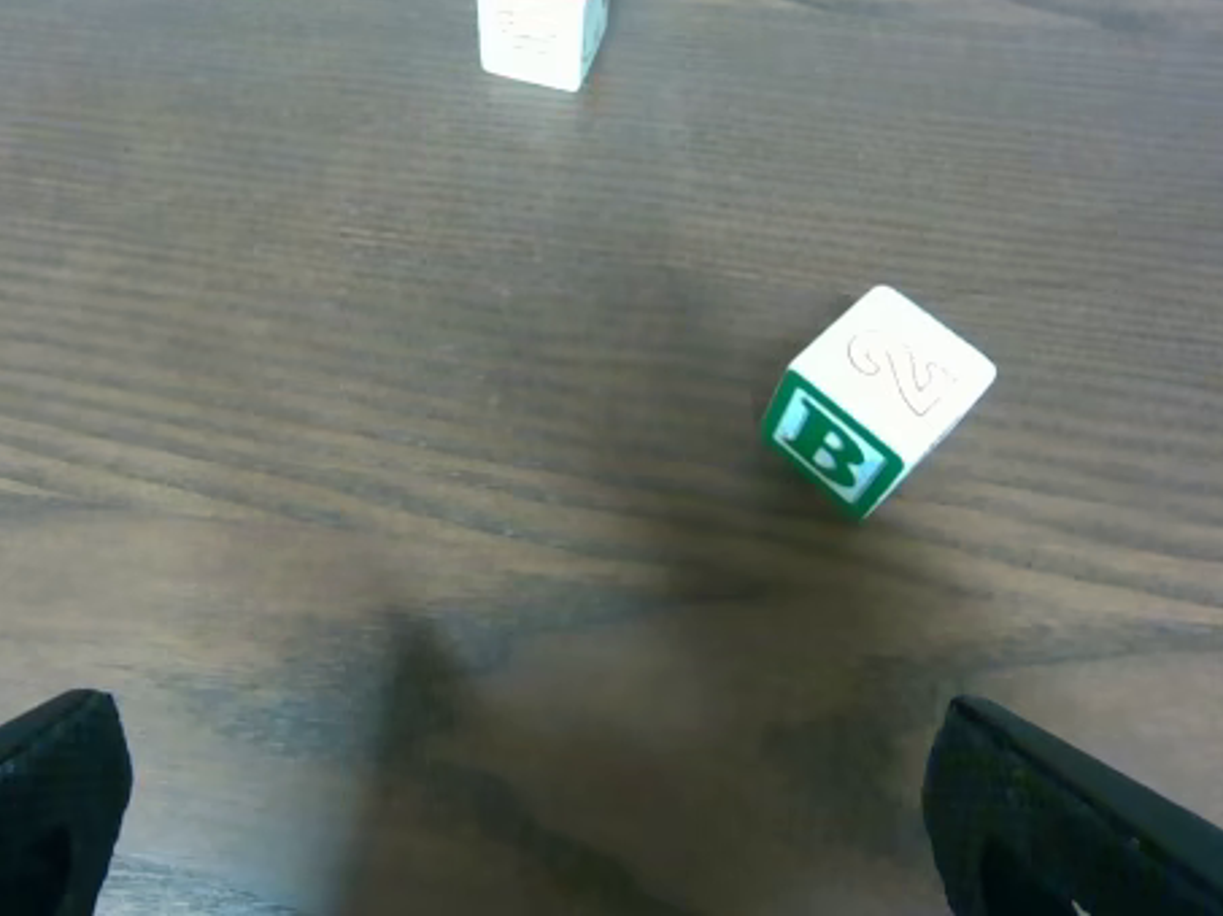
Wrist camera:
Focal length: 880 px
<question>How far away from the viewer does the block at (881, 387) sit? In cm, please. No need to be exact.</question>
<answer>17 cm</answer>
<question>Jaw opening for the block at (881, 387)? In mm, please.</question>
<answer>41 mm</answer>
